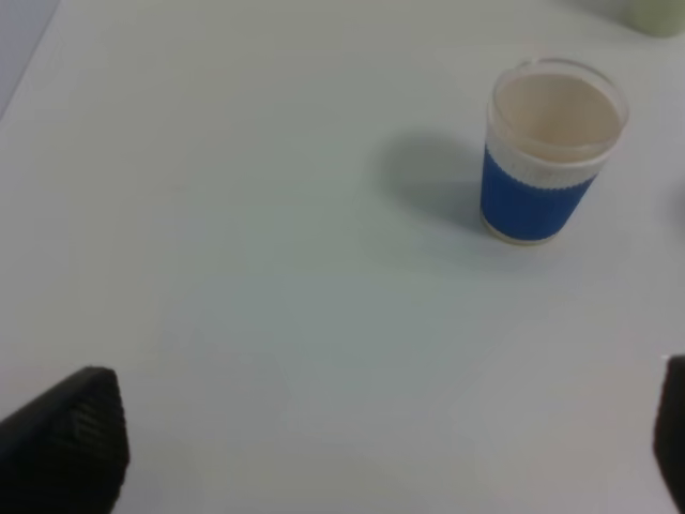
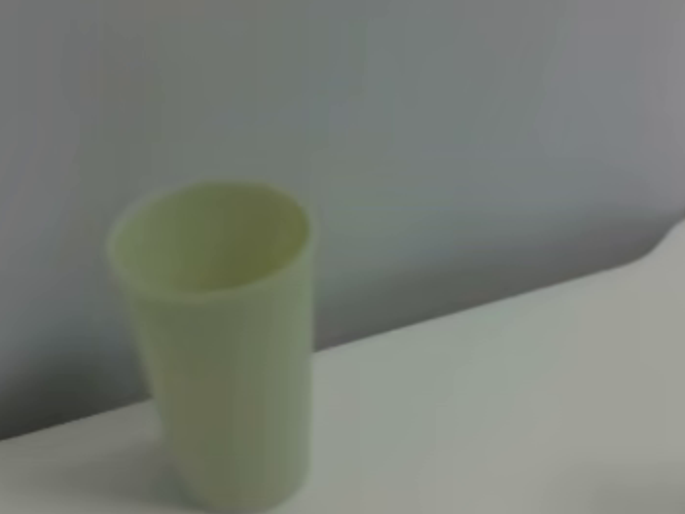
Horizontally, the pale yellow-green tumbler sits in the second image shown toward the left.
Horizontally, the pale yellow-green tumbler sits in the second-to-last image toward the right.
